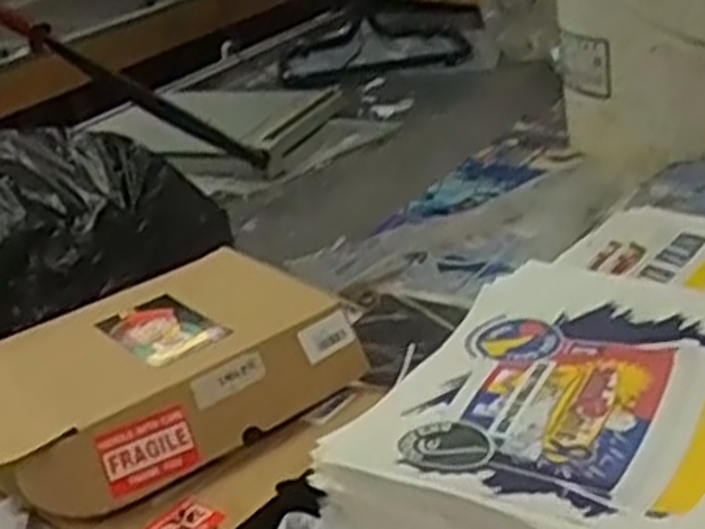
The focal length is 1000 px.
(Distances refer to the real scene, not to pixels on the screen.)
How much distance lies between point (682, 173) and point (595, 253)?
0.316 m

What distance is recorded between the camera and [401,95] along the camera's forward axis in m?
1.977

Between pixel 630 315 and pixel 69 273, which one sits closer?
pixel 630 315

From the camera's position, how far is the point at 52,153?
45.12 inches

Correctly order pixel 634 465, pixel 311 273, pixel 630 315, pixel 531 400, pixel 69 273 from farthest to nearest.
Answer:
1. pixel 311 273
2. pixel 69 273
3. pixel 630 315
4. pixel 531 400
5. pixel 634 465

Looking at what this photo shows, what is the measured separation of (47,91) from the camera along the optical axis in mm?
2280

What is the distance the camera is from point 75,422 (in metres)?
0.776

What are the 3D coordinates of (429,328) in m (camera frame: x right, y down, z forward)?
(0.087, 0.072, 1.130)

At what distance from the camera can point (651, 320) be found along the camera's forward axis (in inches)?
34.68

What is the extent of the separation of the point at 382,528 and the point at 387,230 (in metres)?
0.693

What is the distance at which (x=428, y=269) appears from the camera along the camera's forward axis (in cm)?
125.2

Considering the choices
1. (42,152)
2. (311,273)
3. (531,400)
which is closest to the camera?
(531,400)

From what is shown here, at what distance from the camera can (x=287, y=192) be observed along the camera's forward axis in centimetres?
165.4

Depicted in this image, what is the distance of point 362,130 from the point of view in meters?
1.821

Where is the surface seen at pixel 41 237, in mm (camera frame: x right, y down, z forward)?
(-323, -27, 1055)

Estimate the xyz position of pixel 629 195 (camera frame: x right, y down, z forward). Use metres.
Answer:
(0.385, -0.095, 1.384)

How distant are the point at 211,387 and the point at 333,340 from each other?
0.122m

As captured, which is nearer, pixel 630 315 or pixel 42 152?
pixel 630 315

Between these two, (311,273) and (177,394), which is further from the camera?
(311,273)

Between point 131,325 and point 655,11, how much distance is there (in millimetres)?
913

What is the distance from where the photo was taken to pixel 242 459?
83.5cm

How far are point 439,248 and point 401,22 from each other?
1.091 meters

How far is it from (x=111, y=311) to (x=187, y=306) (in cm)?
8.1
